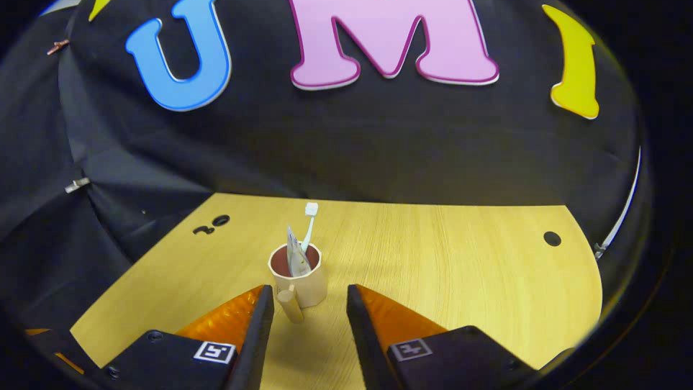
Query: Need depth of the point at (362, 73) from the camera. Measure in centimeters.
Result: About 33.8 cm.
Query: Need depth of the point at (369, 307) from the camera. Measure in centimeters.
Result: About 11.4 cm.
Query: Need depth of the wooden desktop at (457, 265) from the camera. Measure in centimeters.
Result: About 35.6 cm.
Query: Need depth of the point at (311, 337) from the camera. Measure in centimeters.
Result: About 27.9 cm.
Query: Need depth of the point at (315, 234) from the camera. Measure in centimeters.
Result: About 46.4 cm.
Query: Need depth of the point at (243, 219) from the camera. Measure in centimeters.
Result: About 52.4 cm.
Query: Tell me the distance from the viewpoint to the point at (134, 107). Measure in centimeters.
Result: About 37.4 cm.
